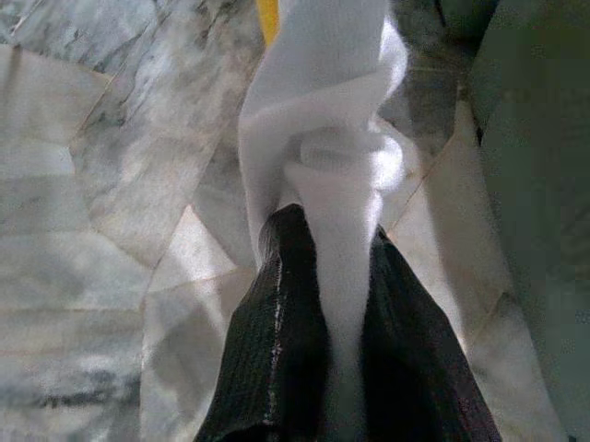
1. Measure the straight-line distance from the surface at 183,319 to the surface at 49,47.
Roughly 76.3 centimetres.
2. Say whether the surface at 243,60 sits closer to the lens than the surface at 336,207 does.
no
3. What's the depth of the surface at 39,109 in this frame?
I'd estimate 86.1 centimetres.
4. What depth would a depth sensor at the camera report for the surface at 164,332?
Approximately 68.4 centimetres.
5. Estimate, in the real 3D scene, the distance from the surface at 336,207 to the surface at 243,60.
The distance is about 93.1 centimetres.
6. How far from the camera would you say the surface at 49,47 is?
Roughly 91.9 centimetres from the viewpoint.
7. Which object has the greater depth, the surface at 191,130 or the surface at 183,319?
Looks like the surface at 191,130.
